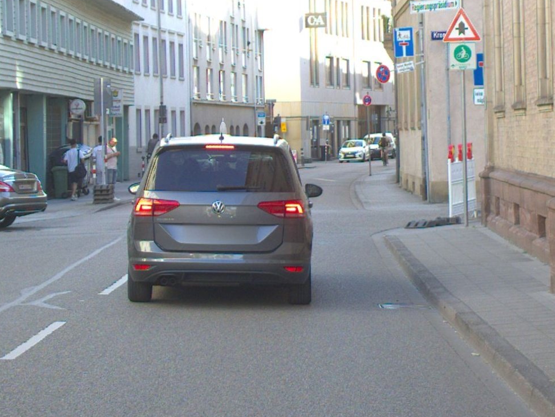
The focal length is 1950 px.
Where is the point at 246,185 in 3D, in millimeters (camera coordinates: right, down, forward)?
(-289, -211, 17921)

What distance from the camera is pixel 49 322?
650 inches

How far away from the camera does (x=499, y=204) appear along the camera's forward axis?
2983cm

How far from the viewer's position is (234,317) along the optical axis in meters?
17.3

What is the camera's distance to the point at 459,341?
15507 mm

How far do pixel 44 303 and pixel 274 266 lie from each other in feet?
7.40

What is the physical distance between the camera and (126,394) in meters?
11.9

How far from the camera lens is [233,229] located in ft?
58.6

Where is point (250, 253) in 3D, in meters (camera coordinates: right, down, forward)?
(-0.25, 0.41, 17.90)

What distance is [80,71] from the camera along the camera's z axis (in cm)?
5847

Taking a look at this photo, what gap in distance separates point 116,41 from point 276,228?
50.3 m

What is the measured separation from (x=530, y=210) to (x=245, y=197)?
28.9ft

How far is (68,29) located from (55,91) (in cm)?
179

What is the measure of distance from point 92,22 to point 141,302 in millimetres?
43120

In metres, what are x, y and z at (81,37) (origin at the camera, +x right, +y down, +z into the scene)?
(-5.91, -5.13, 58.96)

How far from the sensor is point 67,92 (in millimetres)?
58410

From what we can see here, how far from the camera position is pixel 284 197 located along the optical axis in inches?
704

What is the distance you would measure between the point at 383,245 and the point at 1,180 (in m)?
8.59
